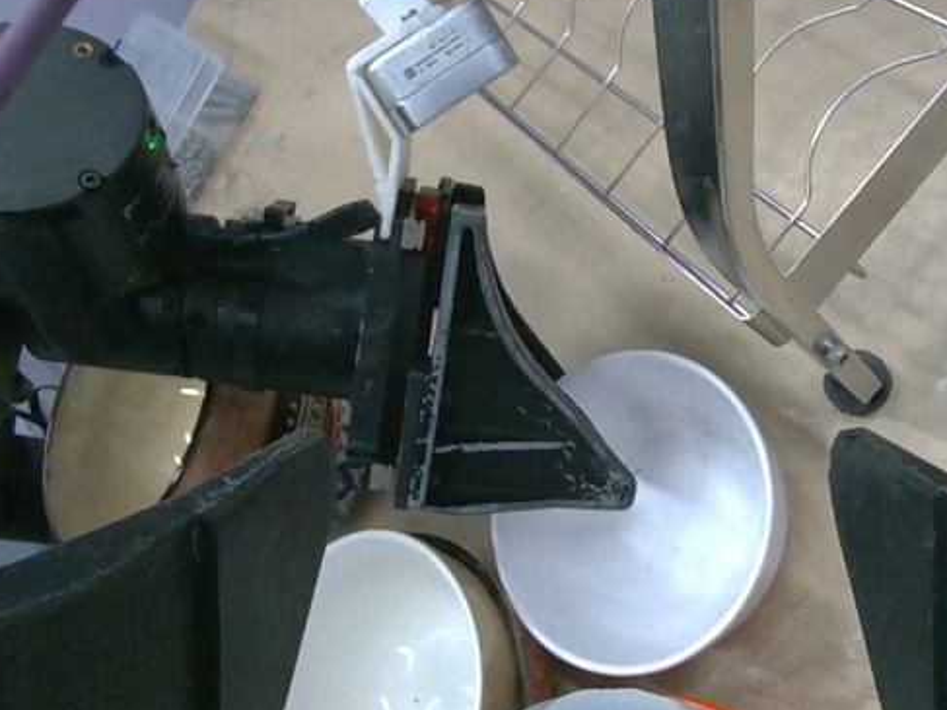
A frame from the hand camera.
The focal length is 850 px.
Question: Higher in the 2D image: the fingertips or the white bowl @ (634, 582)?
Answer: The fingertips.

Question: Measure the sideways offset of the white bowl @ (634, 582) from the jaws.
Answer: Right: 1.8 centimetres.

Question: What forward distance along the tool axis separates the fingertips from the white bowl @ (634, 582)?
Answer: Approx. 5.0 centimetres.

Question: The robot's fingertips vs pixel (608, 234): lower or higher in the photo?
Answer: Lower.

